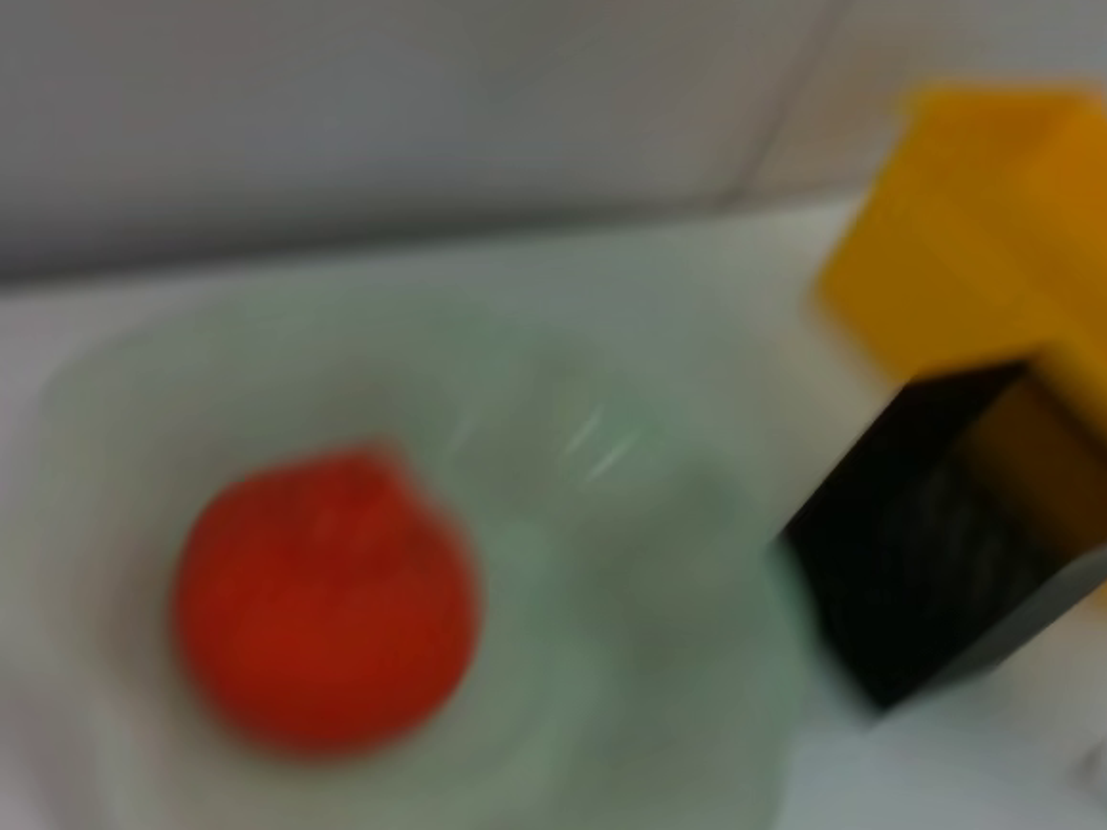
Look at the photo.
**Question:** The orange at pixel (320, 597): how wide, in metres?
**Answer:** approximately 0.076 metres

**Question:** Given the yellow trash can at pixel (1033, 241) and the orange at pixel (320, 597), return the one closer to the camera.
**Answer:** the orange

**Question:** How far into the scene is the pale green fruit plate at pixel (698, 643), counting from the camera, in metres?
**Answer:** approximately 0.361 metres

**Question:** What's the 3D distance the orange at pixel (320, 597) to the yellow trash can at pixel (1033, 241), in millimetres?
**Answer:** approximately 316 millimetres

